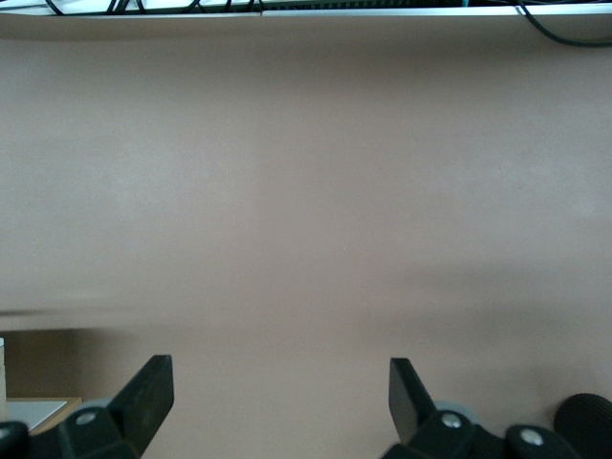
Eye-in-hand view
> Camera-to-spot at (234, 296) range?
0.536 m
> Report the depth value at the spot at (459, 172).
0.521 m
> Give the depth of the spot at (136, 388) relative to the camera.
0.122 m
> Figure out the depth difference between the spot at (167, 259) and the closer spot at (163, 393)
0.393 m
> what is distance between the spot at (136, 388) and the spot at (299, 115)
0.454 m
